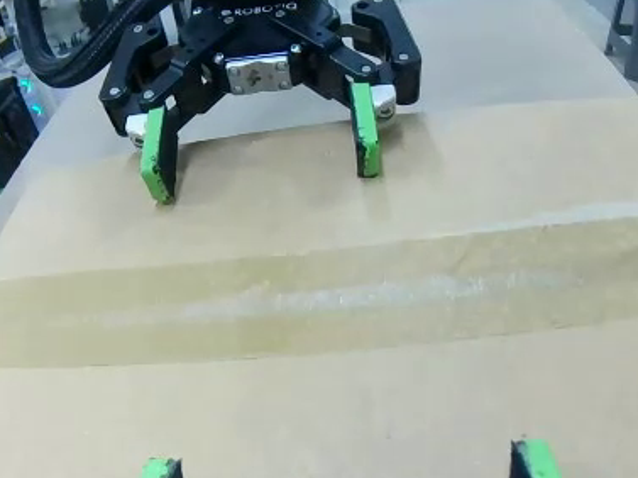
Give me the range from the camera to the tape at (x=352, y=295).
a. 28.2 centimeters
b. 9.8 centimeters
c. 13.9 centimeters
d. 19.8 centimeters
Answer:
d. 19.8 centimeters
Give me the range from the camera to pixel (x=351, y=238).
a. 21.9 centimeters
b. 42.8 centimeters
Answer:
a. 21.9 centimeters
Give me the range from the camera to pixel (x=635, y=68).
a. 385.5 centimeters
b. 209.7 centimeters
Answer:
b. 209.7 centimeters
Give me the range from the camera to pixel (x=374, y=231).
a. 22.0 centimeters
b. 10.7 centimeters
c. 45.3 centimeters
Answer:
a. 22.0 centimeters
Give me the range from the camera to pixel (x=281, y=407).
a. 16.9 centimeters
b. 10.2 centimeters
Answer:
a. 16.9 centimeters
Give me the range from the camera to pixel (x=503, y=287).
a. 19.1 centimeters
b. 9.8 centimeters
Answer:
a. 19.1 centimeters
